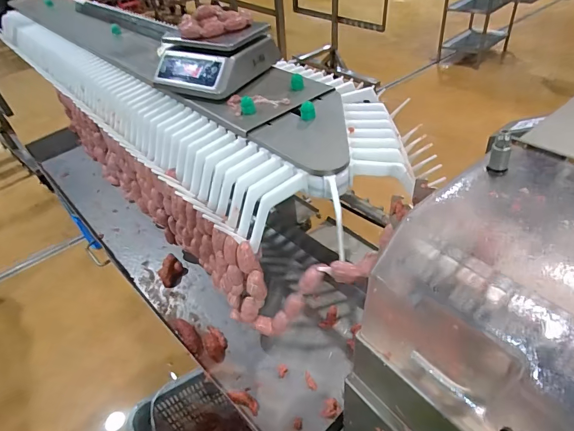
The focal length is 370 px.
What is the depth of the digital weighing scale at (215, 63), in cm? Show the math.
Edge pixels: (155, 73), (280, 57)
Actual size ≈ 32.9 cm
Size in pixels = √((280 − 155)² + (73 − 57)²) = 126 px
Depth = focal length × actual size / size in pixels = 370 × 32.9 / 126 = 96.6 cm
